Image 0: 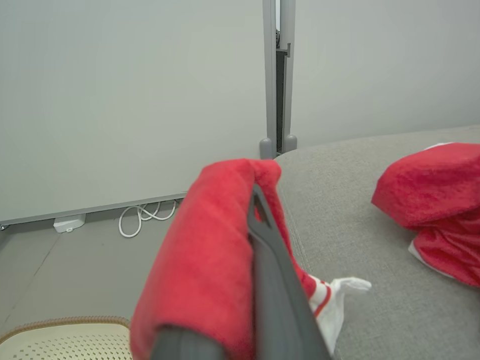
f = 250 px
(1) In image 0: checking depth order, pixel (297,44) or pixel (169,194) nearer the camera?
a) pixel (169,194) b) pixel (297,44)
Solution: b) pixel (297,44)
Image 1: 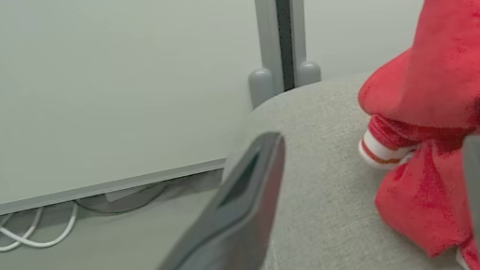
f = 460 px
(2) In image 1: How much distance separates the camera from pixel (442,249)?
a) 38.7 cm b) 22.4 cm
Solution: b) 22.4 cm
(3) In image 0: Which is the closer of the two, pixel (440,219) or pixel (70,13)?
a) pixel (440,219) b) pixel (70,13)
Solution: a) pixel (440,219)
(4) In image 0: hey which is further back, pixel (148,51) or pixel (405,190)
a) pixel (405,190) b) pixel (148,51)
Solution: b) pixel (148,51)
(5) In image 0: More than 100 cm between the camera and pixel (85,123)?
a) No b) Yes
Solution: a) No
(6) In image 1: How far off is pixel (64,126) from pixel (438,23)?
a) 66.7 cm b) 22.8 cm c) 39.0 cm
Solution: a) 66.7 cm
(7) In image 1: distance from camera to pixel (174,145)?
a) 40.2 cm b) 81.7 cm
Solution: b) 81.7 cm
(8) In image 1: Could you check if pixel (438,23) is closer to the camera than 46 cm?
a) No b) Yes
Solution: b) Yes
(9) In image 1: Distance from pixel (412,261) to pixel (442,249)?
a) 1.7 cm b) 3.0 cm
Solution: b) 3.0 cm
